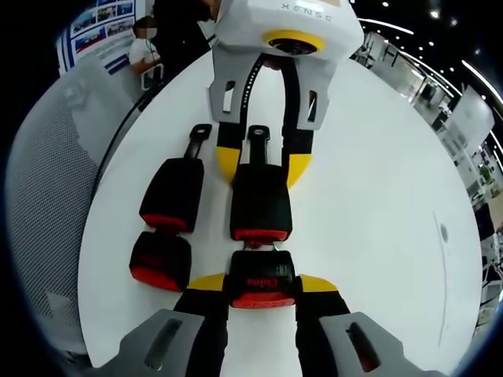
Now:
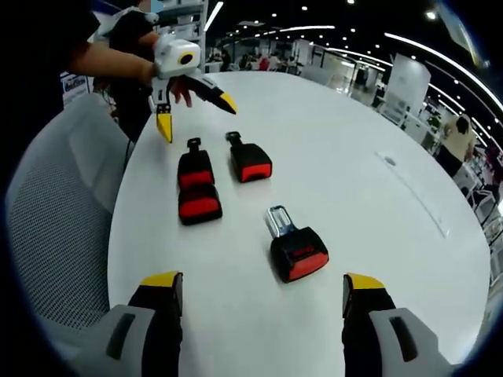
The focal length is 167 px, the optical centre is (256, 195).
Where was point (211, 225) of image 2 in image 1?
[173, 292]
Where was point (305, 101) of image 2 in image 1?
[373, 103]
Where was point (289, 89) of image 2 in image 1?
[357, 81]
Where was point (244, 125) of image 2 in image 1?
hidden
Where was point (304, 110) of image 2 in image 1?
[371, 116]
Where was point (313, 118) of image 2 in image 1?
[379, 133]
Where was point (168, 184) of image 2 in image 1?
hidden
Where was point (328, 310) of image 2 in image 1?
out of view
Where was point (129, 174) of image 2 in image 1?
[114, 163]
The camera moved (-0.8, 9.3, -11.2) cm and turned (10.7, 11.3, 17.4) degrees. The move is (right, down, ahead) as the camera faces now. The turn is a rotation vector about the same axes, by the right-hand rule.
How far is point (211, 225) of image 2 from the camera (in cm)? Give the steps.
Match in image 1: (173, 292)
Lens distortion: too large to triangulate
Estimated depth ≈ 19.7 cm
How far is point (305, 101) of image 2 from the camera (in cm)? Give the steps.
Match in image 1: (373, 103)
Lens distortion: too large to triangulate
Estimated depth ≈ 60.4 cm
